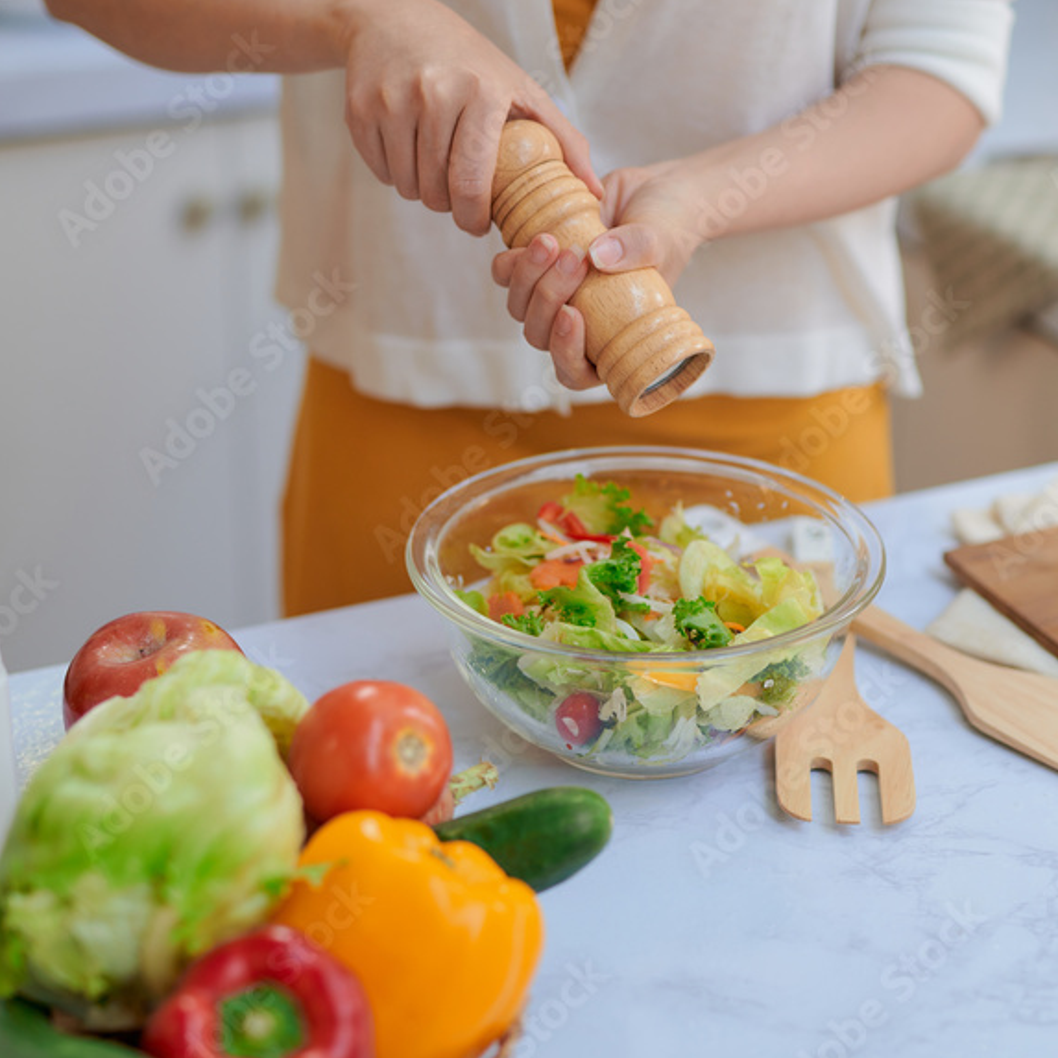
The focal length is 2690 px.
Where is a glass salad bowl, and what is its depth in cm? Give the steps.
Pixel: (674, 547)
Edge pixels: (416, 588), (866, 602)
Size in pixels = sqrt((866 - 416)^2 + (602 - 588)^2) = 450 px
True size: about 21.3 cm
Distance = focal length * true size / size in pixels = 2690 * 21.3 / 450 = 127.3 cm
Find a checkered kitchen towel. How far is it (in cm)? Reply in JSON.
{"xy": [1045, 239], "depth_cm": 202.1}
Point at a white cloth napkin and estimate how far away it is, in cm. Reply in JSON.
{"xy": [1031, 654], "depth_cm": 136.6}
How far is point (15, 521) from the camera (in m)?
2.25
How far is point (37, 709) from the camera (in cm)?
131.3
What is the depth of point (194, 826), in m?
1.01
